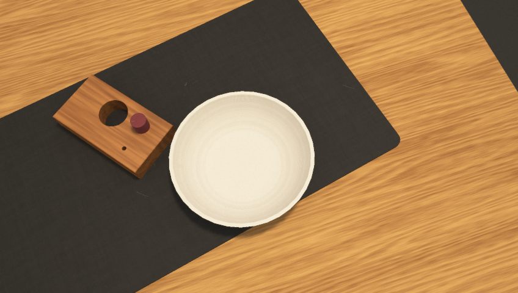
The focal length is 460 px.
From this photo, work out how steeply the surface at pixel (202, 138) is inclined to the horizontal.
37 degrees
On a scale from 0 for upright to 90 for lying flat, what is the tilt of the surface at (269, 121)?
49 degrees
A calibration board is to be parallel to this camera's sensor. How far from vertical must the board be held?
67 degrees
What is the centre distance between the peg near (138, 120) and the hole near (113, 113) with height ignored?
3cm
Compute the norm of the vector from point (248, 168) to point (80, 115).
16cm
